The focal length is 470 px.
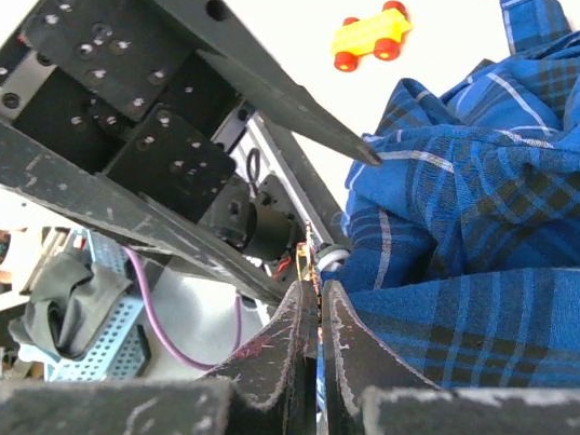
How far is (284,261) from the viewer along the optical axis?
55.3cm

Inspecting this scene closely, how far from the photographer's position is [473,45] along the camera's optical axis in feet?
1.453

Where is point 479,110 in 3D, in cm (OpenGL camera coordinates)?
(13.4, 7.6, -32.1)

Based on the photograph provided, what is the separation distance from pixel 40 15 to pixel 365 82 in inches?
16.90

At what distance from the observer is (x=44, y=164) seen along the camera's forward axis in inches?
6.73

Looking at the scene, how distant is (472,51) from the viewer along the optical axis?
1.448ft

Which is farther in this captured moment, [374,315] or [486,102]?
[486,102]

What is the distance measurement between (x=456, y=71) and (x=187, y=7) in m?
0.351

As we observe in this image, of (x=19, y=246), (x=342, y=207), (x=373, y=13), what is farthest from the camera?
(x=19, y=246)

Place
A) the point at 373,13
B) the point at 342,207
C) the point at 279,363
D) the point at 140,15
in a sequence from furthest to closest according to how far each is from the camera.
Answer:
the point at 373,13
the point at 342,207
the point at 140,15
the point at 279,363

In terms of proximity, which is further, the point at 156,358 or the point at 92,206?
the point at 156,358

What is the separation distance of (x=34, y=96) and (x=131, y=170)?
43mm

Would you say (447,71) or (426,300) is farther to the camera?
(447,71)

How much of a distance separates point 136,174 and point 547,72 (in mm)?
292

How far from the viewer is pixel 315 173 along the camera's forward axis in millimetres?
579

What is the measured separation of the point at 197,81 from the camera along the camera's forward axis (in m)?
0.208

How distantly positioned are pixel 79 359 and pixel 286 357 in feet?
2.579

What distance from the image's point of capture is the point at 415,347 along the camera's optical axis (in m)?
0.162

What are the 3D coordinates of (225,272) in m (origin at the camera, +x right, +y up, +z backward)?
(-0.023, -0.020, -0.170)

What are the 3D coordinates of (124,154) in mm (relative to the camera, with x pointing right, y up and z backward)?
(-67, 26, -198)

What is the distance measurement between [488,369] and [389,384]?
0.113m

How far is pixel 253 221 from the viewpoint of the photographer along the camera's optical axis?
1.726ft

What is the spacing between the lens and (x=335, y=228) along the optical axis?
52.8cm
